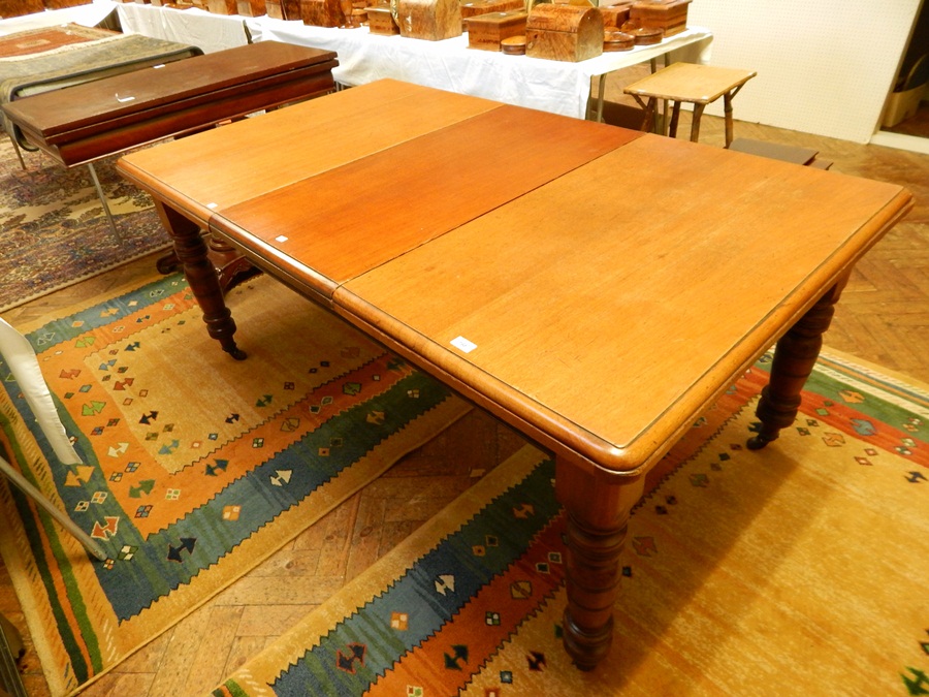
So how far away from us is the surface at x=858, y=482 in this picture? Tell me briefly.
Maybe 256 centimeters.
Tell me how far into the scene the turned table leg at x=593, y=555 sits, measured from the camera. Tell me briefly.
Close to 180 centimeters.
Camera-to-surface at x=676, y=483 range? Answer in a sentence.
Its depth is about 263 centimeters.
